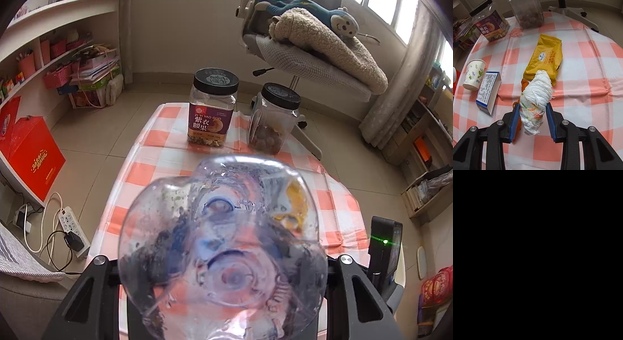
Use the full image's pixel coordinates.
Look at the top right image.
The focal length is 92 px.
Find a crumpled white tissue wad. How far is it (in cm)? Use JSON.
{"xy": [535, 98], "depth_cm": 11.1}
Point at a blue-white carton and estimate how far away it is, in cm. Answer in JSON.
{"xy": [488, 89], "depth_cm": 20.3}
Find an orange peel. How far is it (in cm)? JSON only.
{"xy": [524, 83], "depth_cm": 19.0}
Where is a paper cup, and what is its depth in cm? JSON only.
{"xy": [474, 74], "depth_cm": 21.9}
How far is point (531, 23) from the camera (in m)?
0.271
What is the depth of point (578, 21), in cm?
24.2
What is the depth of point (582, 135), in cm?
6.3
